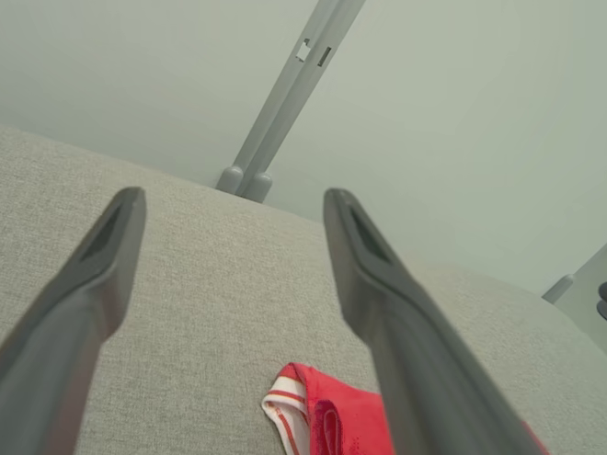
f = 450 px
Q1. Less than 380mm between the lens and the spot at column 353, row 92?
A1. no

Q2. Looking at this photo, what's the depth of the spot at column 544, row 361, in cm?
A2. 52.0

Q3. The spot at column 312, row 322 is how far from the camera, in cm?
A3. 35.8

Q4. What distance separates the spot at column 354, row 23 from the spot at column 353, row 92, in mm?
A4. 114

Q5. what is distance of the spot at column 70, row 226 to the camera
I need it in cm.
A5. 29.3

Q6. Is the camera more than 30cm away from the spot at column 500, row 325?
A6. yes

